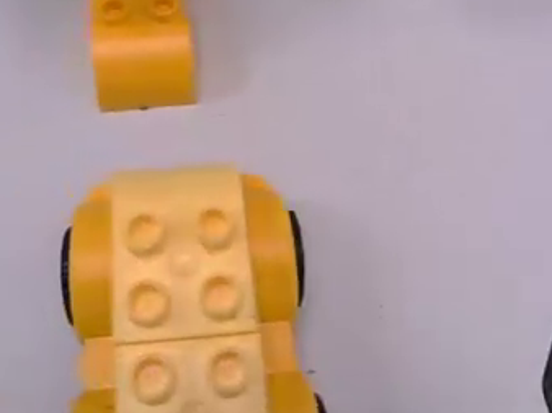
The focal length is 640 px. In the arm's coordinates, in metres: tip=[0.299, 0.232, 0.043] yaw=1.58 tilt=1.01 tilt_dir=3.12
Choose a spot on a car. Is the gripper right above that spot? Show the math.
Car: at (190, 348)
Spot straight below the gripper: (228, 407)
Gap right in the picture ≈ -0.009 m
Gap up in the picture ≈ 0.011 m
Picture right, in the arm's axes = (cos(yaw), sin(yaw)) = (cos(1.58), sin(1.58)) = (-0.009, 1.000)
Picture up, in the arm's axes = (-sin(yaw), cos(yaw)) = (-1.000, -0.009)
Move = gap right × picture right + gap up × picture up = -0.009 × (-0.009, 1.000) + 0.011 × (-1.000, -0.009) = (-0.011, -0.009) m
New position = tip + move = (0.299, 0.232) + (-0.011, -0.009) = (0.288, 0.223) m
Distance to move = √((-0.011)² + (-0.009)²) = 0.014 m
Lined up (within 0.02 m)? 0.014 < 0.02, so yes
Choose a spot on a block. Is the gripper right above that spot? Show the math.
Block: at (144, 39)
Spot straight below the gripper: (228, 407)
Gap right in the picture ≈ -0.026 m
Gap up in the picture ≈ 0.109 m
Picture right, in the arm's axes = (cos(yaw), sin(yaw)) = (cos(1.58), sin(1.58)) = (-0.009, 1.000)
Picture up, in the arm's axes = (-sin(yaw), cos(yaw)) = (-1.000, -0.009)
Move = gap right × picture right + gap up × picture up = -0.026 × (-0.009, 1.000) + 0.109 × (-1.000, -0.009) = (-0.109, -0.027) m
New position = tip + move = (0.299, 0.232) + (-0.109, -0.027) = (0.190, 0.205) m
Distance to move = √((-0.109)² + (-0.027)²) = 0.112 m
Lined up (within 0.02 m)? 0.112 ≥ 0.02, so no
